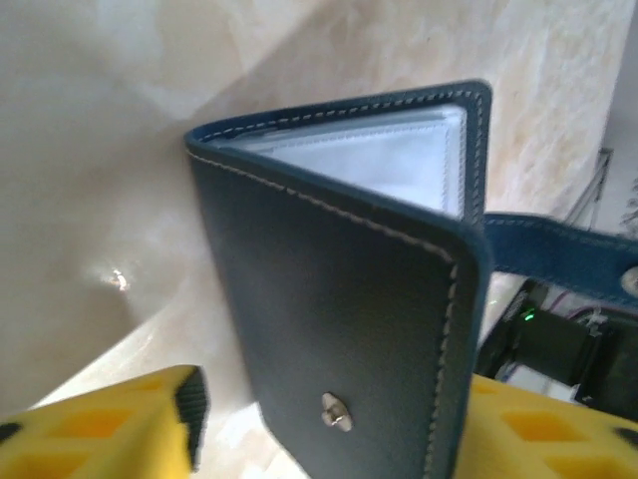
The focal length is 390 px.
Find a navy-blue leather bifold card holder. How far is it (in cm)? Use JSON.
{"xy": [357, 248], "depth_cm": 5.8}
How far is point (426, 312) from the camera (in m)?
0.05
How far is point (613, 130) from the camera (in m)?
0.51
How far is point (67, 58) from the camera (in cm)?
7.5
